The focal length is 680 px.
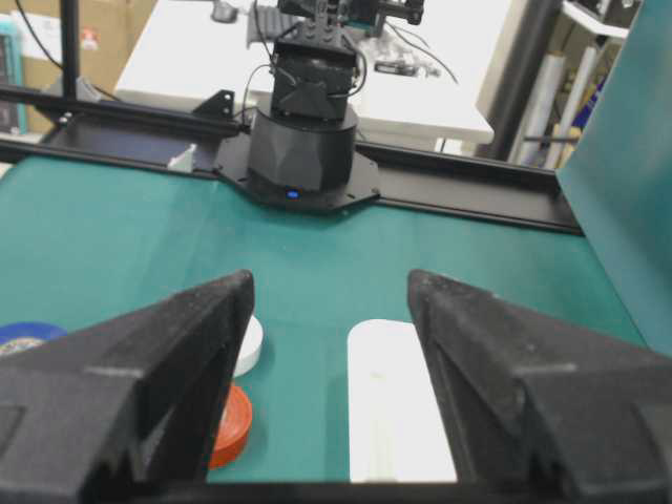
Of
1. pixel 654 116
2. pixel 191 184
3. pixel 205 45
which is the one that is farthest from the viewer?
pixel 205 45

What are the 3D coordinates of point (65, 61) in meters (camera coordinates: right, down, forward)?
(-0.355, -0.268, 0.910)

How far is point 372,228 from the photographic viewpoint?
798mm

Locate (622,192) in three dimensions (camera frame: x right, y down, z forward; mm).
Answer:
(338, -81, 793)

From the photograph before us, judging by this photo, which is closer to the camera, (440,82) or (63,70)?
(63,70)

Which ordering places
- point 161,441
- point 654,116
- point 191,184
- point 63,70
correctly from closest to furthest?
point 161,441
point 654,116
point 191,184
point 63,70

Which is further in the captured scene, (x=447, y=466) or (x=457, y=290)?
(x=447, y=466)

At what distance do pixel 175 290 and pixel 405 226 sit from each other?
12.11 inches

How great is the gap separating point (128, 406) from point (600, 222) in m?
0.83

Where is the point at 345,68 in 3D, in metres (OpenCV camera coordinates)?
(0.016, -0.210, 0.739)

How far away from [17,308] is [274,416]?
0.783 ft

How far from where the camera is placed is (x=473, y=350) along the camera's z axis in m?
0.11

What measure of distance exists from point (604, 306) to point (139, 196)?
526 mm

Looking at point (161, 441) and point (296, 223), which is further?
point (296, 223)

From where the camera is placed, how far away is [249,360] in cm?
54.7

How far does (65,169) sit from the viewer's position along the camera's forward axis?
792 millimetres

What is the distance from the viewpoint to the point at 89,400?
0.267 ft

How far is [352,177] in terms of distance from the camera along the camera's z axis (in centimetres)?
86.6

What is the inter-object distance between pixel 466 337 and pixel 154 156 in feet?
2.63

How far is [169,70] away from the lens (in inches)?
45.19

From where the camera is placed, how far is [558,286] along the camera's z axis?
0.76 meters

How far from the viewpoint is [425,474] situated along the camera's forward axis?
488 mm

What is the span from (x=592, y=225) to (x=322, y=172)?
0.35 meters
